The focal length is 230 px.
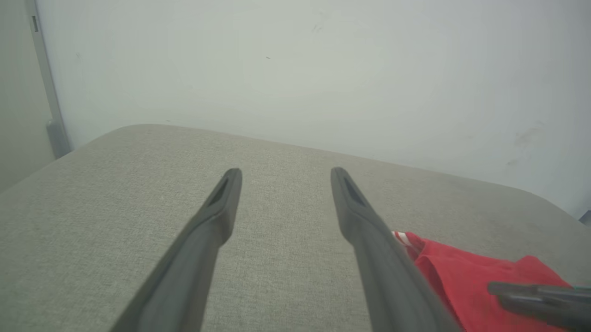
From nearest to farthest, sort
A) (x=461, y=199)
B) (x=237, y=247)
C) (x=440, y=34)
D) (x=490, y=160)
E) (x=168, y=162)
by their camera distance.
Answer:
(x=237, y=247)
(x=168, y=162)
(x=461, y=199)
(x=440, y=34)
(x=490, y=160)

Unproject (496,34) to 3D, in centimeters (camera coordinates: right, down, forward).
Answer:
(52.3, -32.2, 56.2)

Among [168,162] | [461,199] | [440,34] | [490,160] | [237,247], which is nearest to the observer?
[237,247]

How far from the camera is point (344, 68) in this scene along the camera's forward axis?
59.9cm

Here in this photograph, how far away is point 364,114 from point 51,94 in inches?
35.91

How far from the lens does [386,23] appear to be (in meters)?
0.552

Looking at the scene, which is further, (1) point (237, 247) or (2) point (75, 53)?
(2) point (75, 53)

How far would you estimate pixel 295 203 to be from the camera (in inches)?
12.58

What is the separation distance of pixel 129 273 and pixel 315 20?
23.50 inches

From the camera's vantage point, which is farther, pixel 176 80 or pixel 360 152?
pixel 360 152

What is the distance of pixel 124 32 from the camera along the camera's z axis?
553 mm

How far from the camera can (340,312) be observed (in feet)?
0.681

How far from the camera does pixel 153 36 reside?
55.9 centimetres

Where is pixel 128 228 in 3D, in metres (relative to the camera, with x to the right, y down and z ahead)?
(-0.179, 0.076, 0.236)

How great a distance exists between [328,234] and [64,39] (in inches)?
32.14

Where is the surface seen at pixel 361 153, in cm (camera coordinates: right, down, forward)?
(20.8, -1.3, 71.5)

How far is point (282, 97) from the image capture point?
633 millimetres

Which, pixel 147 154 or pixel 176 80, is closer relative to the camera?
pixel 147 154

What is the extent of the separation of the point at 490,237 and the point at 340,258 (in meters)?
0.263

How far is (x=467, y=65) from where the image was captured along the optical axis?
59.8 cm

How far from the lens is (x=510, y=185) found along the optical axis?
78.0 centimetres

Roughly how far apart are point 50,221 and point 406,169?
58.8 centimetres

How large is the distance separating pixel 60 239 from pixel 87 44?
0.605m
